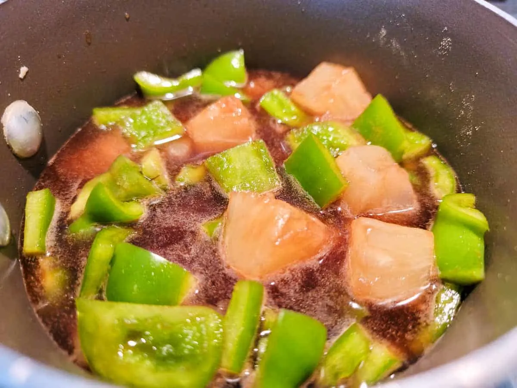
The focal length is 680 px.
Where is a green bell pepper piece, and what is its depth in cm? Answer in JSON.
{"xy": [241, 323], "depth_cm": 19.1}
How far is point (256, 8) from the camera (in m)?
0.278
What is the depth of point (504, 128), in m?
0.227
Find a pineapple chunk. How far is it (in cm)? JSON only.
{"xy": [269, 235], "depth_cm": 20.8}
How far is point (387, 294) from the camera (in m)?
0.208
